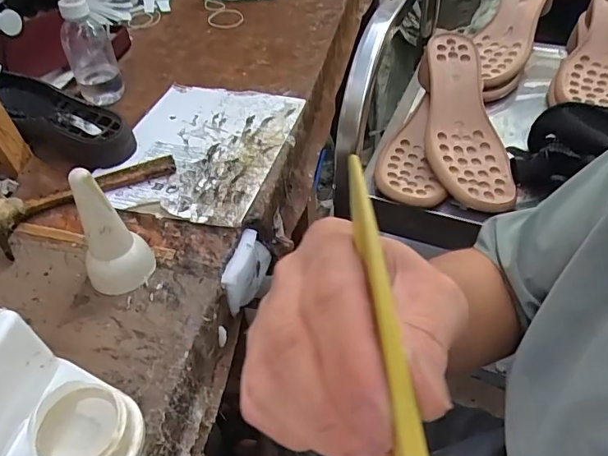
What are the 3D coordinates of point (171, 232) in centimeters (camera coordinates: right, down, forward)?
(-15.9, 0.6, 55.3)

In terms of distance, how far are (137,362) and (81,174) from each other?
18.4 centimetres

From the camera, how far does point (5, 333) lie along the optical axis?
13.40 inches

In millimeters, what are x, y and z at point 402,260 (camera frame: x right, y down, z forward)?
(38, 12, 180)

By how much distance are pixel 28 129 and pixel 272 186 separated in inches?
13.82

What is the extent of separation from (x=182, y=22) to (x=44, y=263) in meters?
0.67

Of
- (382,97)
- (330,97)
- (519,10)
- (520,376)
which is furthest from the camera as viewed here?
(382,97)

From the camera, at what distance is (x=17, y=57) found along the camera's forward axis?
0.86m

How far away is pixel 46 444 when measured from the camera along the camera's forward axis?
369 millimetres

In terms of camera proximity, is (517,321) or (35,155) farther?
(35,155)

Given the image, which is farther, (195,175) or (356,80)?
(195,175)

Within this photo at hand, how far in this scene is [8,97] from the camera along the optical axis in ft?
2.21

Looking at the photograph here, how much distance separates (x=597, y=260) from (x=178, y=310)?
0.37m

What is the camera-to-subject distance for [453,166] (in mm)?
525

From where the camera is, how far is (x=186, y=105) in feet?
2.42

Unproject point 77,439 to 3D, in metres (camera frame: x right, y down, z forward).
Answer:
(-0.182, 0.170, 0.373)

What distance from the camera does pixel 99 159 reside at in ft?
2.11

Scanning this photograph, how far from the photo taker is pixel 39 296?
0.50 m

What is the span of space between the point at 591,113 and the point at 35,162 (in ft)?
2.30

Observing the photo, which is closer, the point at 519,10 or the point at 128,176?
the point at 128,176

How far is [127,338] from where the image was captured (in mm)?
459

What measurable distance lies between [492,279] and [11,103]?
691mm

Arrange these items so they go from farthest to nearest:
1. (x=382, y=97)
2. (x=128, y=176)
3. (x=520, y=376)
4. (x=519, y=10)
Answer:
(x=382, y=97)
(x=519, y=10)
(x=128, y=176)
(x=520, y=376)
